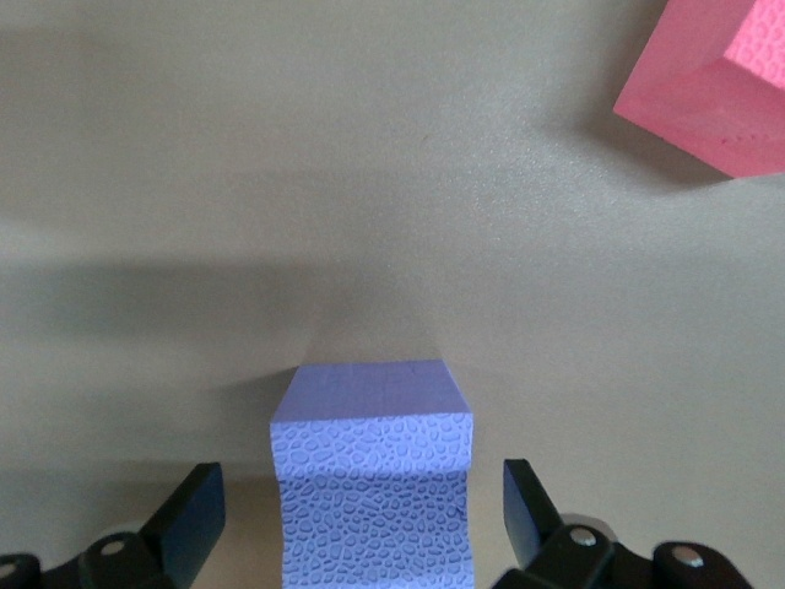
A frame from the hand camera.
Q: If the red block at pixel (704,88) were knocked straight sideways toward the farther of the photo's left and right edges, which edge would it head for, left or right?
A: left
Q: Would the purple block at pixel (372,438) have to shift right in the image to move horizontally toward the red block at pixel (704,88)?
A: yes
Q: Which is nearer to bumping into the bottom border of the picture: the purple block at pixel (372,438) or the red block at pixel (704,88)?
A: the purple block
